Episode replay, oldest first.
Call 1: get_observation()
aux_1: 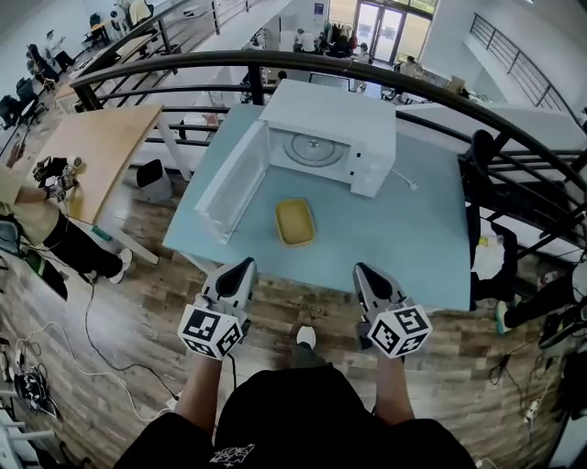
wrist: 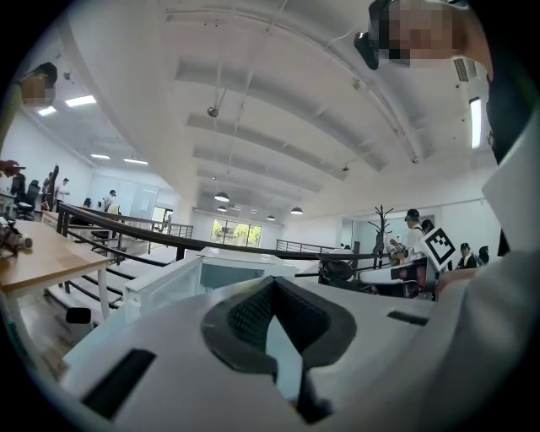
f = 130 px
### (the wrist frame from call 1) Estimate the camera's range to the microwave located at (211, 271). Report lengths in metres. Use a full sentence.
Along the camera's viewing axis, the microwave located at (211, 271) is 0.69 m out.

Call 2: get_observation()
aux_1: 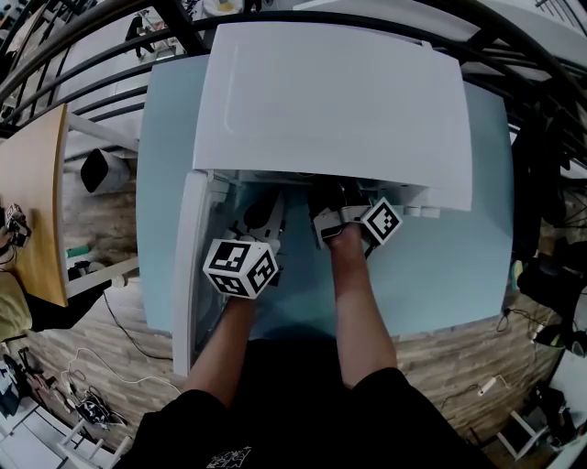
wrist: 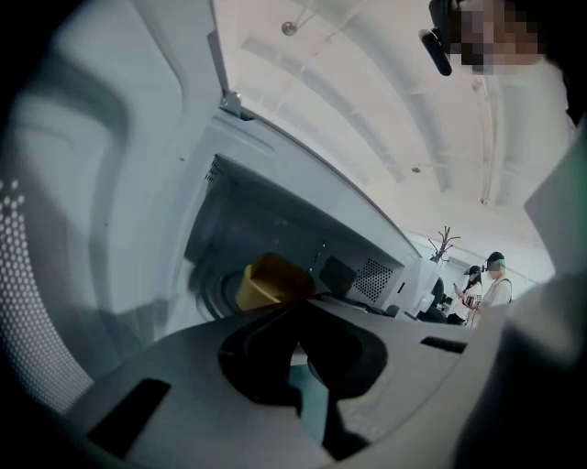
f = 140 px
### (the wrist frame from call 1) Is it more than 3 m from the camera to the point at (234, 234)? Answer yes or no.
Yes

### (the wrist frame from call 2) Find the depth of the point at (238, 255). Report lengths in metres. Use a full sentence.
Judging by eye, the point at (238, 255) is 0.34 m from the camera.

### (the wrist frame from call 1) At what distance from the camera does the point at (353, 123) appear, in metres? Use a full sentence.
The estimated depth of the point at (353, 123) from the camera is 2.22 m.

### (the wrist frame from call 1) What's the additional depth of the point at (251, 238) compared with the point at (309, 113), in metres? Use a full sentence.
From the viewpoint, the point at (251, 238) is farther than the point at (309, 113) by approximately 3.23 m.

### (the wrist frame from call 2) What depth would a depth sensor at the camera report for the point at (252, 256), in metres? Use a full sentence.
The image puts the point at (252, 256) at a depth of 0.35 m.

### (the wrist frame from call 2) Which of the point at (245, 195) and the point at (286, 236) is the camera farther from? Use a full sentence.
Comparing the point at (286, 236) and the point at (245, 195), the more distant object is the point at (286, 236).

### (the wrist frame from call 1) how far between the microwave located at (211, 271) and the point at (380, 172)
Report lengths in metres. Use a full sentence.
A string stretched from the microwave located at (211, 271) to the point at (380, 172) would measure 5.22 m.

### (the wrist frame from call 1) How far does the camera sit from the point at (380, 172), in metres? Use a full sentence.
Relative to the camera, the point at (380, 172) sits at a depth of 3.44 m.

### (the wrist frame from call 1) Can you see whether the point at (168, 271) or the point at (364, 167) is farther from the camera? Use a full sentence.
For the point at (168, 271) versus the point at (364, 167), the deeper object is the point at (364, 167).

